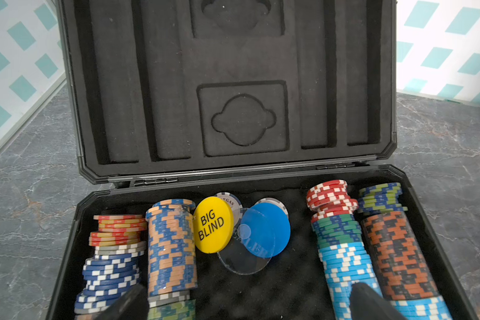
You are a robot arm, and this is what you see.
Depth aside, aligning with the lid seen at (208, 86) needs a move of 3.9 centimetres to the left and 7.2 centimetres up.
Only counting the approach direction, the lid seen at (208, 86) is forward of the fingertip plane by 16.4 centimetres.
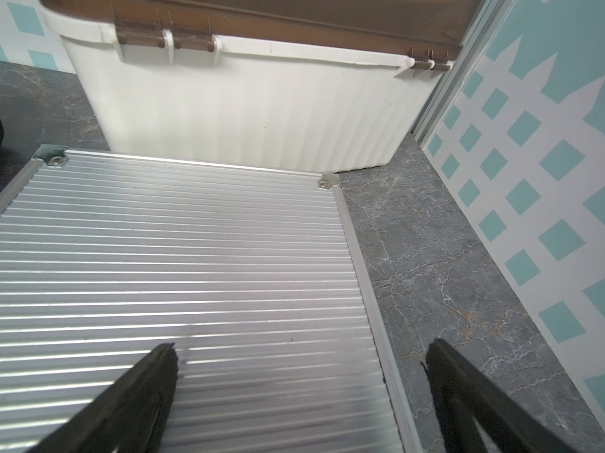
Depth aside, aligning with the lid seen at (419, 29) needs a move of 10.5 centimetres to the right and 12.9 centimetres up.
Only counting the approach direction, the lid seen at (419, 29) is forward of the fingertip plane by 21.0 centimetres.
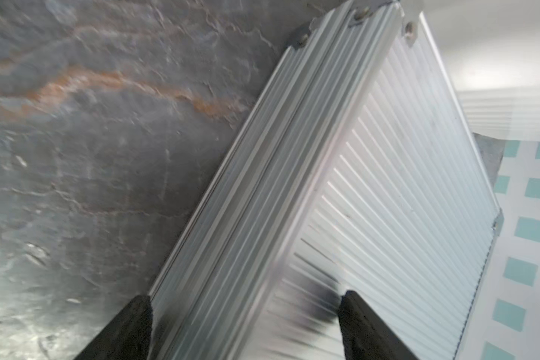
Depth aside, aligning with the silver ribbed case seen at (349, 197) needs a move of 3.9 centimetres to the right and 3.9 centimetres up.
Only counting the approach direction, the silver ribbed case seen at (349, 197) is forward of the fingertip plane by 1.7 centimetres.
